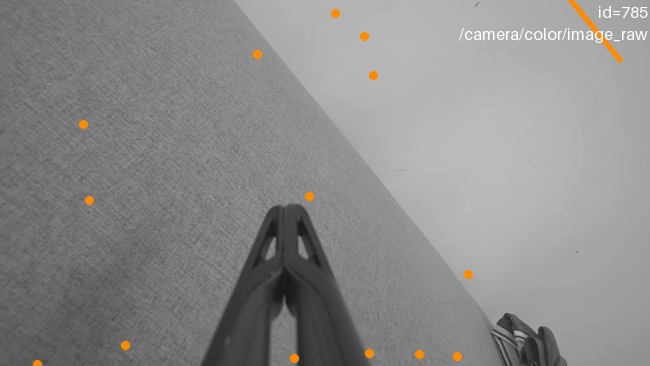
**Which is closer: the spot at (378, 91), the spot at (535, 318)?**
the spot at (378, 91)

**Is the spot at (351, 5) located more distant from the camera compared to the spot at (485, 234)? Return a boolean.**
false

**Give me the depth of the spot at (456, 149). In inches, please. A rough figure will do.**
26 inches

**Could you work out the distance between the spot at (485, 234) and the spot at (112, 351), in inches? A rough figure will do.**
30 inches

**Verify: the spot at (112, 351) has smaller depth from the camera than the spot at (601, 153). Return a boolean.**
true

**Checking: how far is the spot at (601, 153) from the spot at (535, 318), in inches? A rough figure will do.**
17 inches

